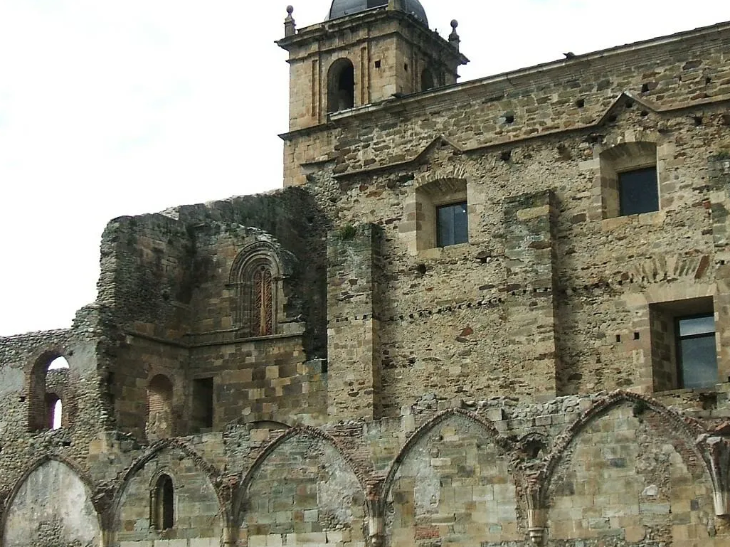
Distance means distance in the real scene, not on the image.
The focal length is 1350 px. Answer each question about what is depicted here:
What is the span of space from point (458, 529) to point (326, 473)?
2403mm

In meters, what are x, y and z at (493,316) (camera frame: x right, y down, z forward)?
(2.14, 0.71, 22.46)

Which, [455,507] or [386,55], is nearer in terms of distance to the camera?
[455,507]

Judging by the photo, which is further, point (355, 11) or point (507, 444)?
point (355, 11)

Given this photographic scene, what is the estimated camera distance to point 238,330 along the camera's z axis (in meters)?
25.6

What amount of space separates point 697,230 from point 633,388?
2698 millimetres

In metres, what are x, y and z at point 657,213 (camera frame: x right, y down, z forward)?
(4.72, -0.98, 21.65)

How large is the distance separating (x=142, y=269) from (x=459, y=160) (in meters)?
6.24

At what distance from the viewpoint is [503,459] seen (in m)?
18.1

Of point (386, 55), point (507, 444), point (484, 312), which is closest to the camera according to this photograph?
point (507, 444)

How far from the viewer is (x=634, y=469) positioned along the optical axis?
17.0 metres

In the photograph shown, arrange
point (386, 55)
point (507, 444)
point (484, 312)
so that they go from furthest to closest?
point (386, 55) > point (484, 312) > point (507, 444)

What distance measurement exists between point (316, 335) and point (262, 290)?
1.34 meters

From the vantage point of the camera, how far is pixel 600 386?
21.2 meters

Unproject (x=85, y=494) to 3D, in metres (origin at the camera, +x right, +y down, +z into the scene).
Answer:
(-4.55, 3.59, 22.12)

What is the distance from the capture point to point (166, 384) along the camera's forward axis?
25.4m

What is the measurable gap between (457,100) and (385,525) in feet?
28.1

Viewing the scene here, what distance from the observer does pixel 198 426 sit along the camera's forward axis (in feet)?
85.7

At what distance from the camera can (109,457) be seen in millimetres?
22076

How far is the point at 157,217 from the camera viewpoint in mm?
26002

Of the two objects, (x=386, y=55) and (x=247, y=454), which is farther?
(x=386, y=55)

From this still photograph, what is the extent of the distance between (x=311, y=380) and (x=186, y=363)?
2.73 m

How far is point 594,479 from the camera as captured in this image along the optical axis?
17.3 metres
